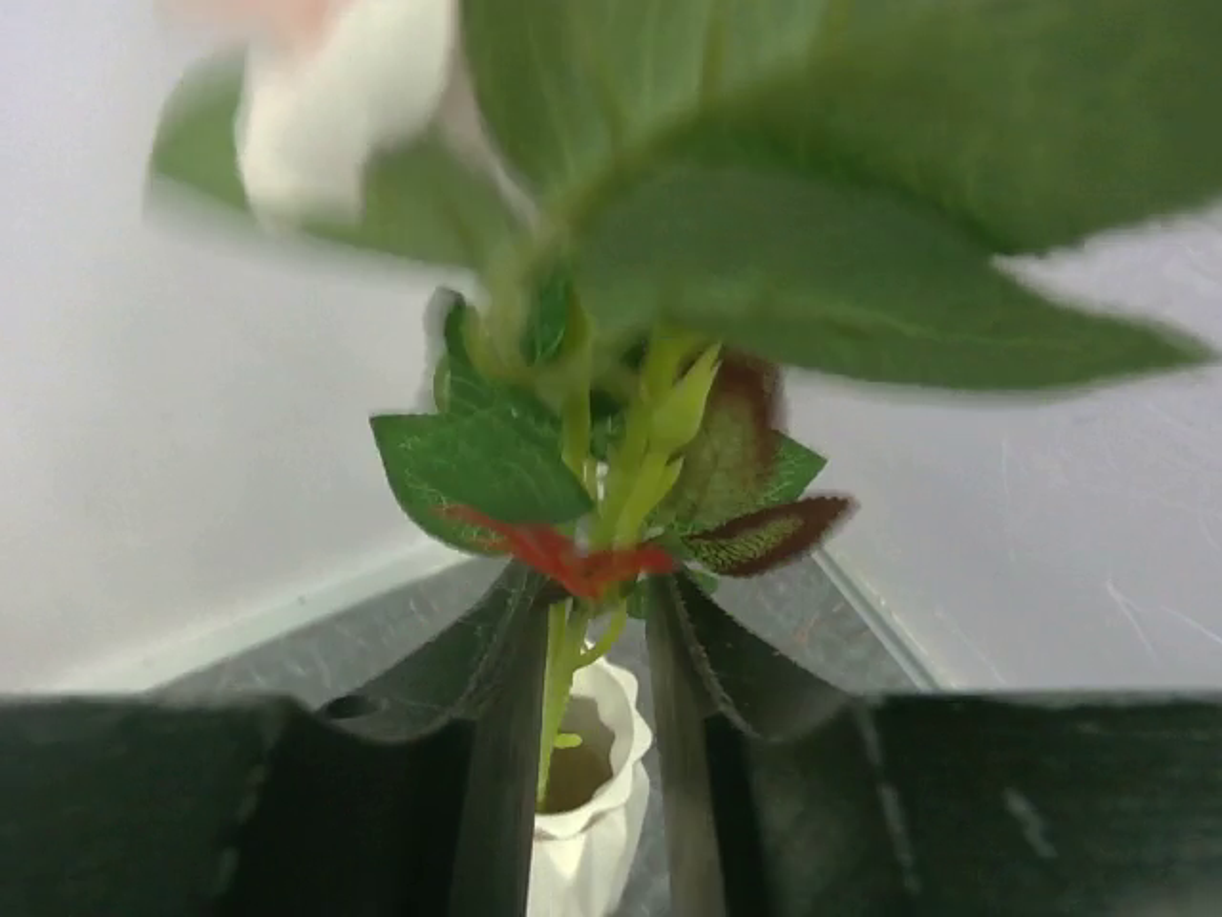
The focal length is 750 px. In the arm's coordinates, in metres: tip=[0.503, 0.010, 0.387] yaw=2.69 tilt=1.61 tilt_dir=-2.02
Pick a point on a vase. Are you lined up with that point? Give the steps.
Vase: pixel (592, 812)
Going straight down, the gripper lands at: (598, 564)
Gap right in the image: about 0.000 m
Gap up in the image: about -0.001 m
Image right, in the arm's axes = (cos(yaw), sin(yaw)) = (cos(2.69), sin(2.69)) = (-0.900, 0.436)
Image up, in the arm's axes = (-sin(yaw), cos(yaw)) = (-0.436, -0.900)
Move = gap right * image right + gap up * image up = 0.000 * (-0.900, 0.436) + (-0.001) * (-0.436, -0.900) = (0.000, 0.001) m
New position = tip + move = (0.503, 0.010) + (0.000, 0.001) = (0.503, 0.011) m
Distance to move = sqrt(0.000^2 + 0.001^2) = 0.001 m
Lined up (within 0.02 m)? 0.001 < 0.02, so yes
